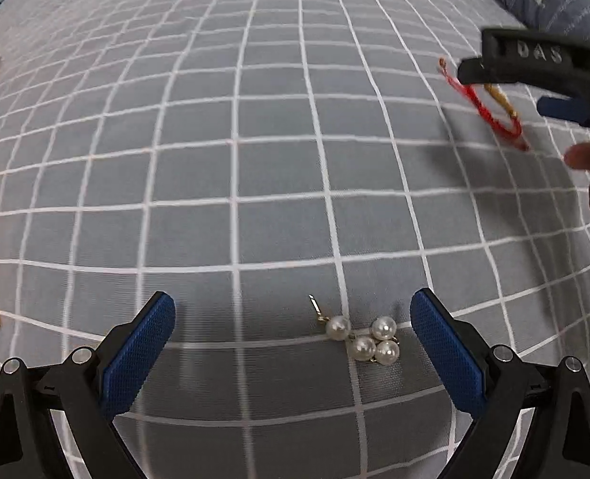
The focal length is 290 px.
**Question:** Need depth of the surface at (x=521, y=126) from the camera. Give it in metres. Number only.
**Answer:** 0.193

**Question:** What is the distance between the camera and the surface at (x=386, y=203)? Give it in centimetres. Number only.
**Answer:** 15.6

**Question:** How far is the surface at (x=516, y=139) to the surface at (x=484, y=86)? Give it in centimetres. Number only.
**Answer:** 6.0

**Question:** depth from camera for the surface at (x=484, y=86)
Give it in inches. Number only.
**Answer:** 8.0

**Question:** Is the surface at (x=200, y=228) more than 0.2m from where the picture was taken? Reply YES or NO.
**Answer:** NO

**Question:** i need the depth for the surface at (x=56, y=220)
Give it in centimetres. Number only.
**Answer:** 13.8

